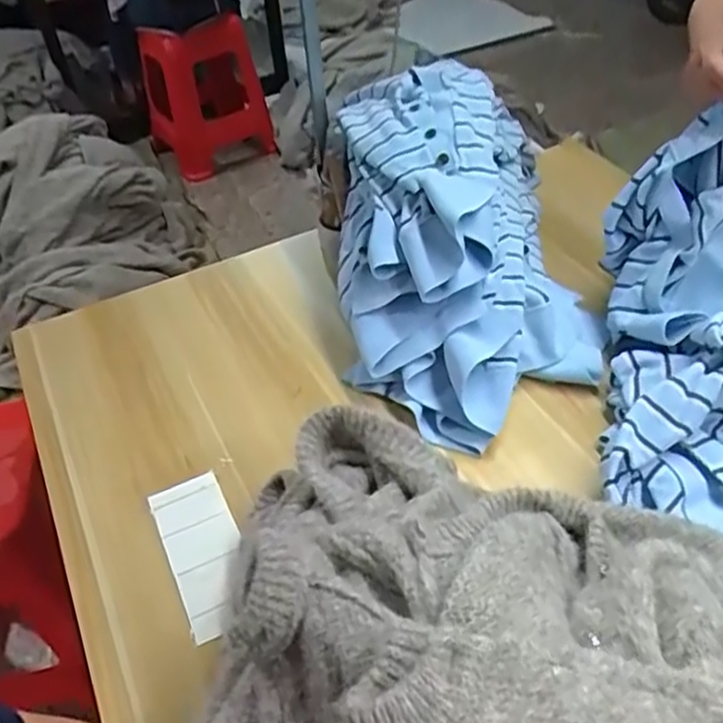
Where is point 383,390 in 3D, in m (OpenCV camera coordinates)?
(0.027, 0.035, 0.844)

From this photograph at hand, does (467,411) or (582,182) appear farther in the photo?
(582,182)

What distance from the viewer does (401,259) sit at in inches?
32.76

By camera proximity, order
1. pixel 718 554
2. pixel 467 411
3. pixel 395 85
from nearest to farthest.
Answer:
pixel 718 554, pixel 467 411, pixel 395 85

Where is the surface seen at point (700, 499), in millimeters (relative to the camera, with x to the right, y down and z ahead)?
(332, 135, 689)

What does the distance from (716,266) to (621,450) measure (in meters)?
0.255

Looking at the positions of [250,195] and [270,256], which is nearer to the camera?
[270,256]

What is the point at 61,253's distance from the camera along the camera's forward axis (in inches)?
73.42

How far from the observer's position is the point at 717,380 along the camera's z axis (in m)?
0.698

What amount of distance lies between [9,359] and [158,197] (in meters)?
0.647

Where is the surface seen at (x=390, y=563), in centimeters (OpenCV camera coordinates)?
(2.1, 14.4, 50.2)

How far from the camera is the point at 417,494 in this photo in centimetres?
61.3

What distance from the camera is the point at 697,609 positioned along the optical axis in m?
0.467

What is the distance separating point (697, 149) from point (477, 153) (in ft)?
0.801

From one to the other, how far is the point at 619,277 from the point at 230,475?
54.0 cm

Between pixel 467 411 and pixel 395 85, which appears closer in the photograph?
pixel 467 411

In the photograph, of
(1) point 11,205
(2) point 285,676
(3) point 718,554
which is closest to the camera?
(2) point 285,676

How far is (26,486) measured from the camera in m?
1.083

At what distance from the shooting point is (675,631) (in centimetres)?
46.3

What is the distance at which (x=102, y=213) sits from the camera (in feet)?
6.826

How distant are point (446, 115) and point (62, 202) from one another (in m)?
1.497

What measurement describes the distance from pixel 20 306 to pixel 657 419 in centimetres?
178.2

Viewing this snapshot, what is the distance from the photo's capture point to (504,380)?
0.804 meters
